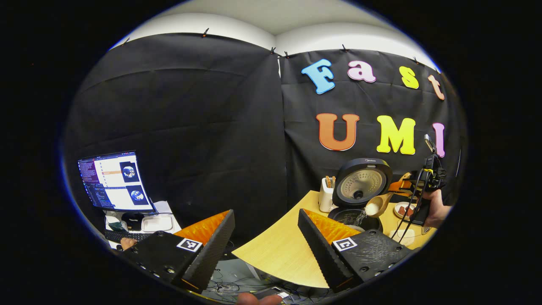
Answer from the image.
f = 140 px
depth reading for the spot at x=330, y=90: 821 mm
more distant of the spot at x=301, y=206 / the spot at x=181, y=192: The spot at x=301, y=206
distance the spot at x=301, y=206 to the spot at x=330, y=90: 921 mm
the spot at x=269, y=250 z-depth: 398 mm
